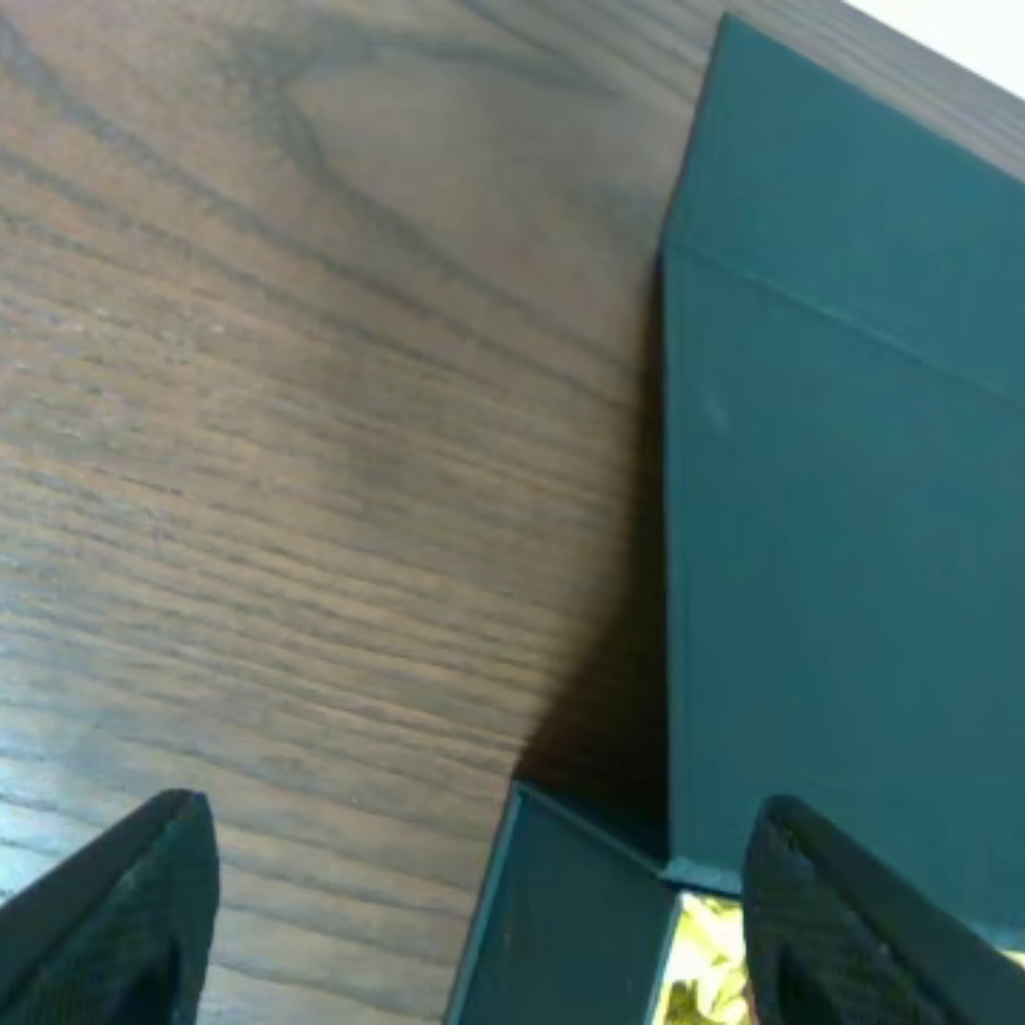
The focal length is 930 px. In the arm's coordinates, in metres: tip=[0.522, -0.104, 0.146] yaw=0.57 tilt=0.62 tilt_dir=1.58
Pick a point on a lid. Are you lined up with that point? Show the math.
Lid: at (932, 681)
Where the gripper would land, going straight down: (257, 673)
Offset right in the image ≈ 0.161 m
Offset up in the image ≈ 0.000 m
Image right, in the arm's axes = (cos(yaw), sin(yaw)) = (cos(0.57), sin(0.57)) = (0.842, 0.540)
Image up, in the arm's axes = (-sin(yaw), cos(yaw)) = (-0.540, 0.842)
Move = offset right × image right + offset up × image up = 0.161 × (0.842, 0.540) + 0.000 × (-0.540, 0.842) = (0.136, 0.087) m
Goal = tip + move = (0.522, -0.104) + (0.136, 0.087) = (0.658, -0.017) m
Length of the move = √(0.136² + 0.087²) = 0.161 m
Lined up (within 0.02 m)? 0.161 ≥ 0.02, so no
